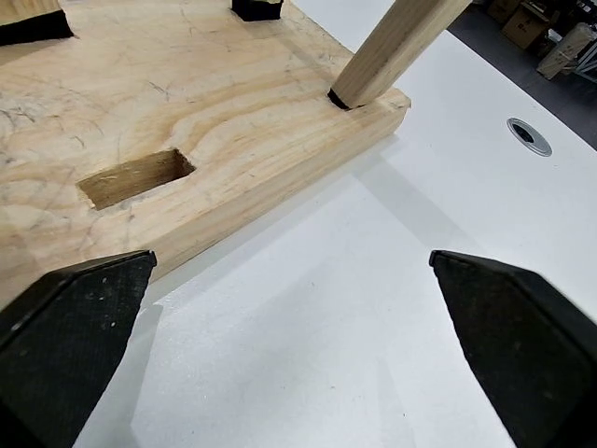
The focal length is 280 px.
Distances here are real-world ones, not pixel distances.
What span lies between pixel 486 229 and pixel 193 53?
0.708 feet

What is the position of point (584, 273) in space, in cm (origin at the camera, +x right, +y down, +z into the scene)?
(21.7, 2.3, 21.0)

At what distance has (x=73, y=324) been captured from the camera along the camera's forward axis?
0.063 metres

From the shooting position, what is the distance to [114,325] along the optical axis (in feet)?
0.255

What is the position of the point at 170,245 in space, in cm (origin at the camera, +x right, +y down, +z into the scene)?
(-4.7, 0.1, 10.7)

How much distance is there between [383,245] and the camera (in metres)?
0.163

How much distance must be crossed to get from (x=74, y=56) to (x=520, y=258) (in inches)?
11.06

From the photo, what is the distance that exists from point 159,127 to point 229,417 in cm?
11.7

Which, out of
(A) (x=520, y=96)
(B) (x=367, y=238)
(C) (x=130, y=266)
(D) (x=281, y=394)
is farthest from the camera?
(A) (x=520, y=96)

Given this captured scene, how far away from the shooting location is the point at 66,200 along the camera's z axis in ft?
0.318

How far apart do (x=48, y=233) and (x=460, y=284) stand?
12.7 cm

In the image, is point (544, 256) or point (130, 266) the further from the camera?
point (544, 256)

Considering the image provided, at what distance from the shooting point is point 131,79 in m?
0.129

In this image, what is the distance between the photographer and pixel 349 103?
0.546 ft

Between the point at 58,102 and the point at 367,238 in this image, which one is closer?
the point at 58,102

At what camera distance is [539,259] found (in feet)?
0.663

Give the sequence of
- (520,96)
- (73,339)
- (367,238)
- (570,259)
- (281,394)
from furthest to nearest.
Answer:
(520,96) → (570,259) → (367,238) → (281,394) → (73,339)

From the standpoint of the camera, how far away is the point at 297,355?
117mm

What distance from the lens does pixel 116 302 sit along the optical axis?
0.079 m

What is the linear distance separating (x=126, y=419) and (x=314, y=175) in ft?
0.444

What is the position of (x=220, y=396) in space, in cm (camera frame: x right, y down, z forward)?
(-2.7, 5.5, 10.2)

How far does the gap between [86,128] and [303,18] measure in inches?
7.43

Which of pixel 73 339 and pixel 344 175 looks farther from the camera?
pixel 344 175
